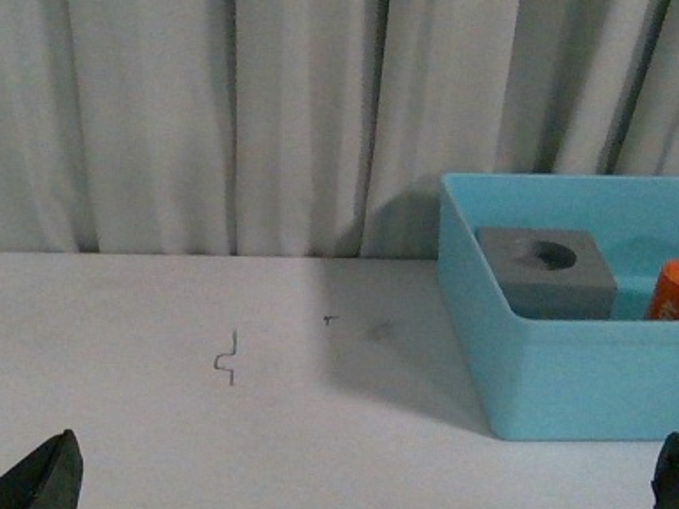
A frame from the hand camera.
Prompt: Along the approach direction, how far must the gripper still advance to reach the box located at (621, 379)? Measure in cm. Format: JSON
Response: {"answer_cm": 27.8}

Prompt: I need to center on the box located at (621, 379). Shift left or right? Format: JSON
Response: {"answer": "right"}

